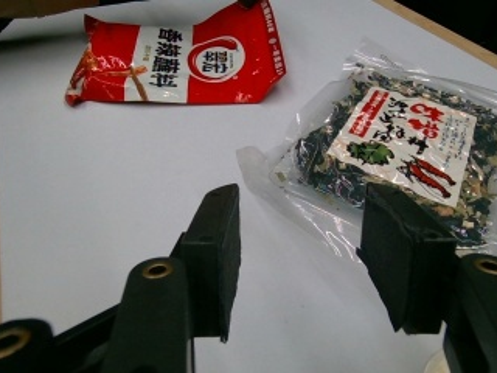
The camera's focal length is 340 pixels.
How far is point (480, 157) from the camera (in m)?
0.268
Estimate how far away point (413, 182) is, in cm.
24.6
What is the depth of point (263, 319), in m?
0.193
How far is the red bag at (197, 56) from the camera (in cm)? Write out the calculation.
Physical size ≈ 20.6 cm
Edges: (77, 67), (279, 49)
Apparent size = √((279 − 77)² + (67 − 49)²) = 203 px
Distance = focal length × physical size ÷ apparent size = 340 × 20.6 ÷ 203 = 34.5 cm
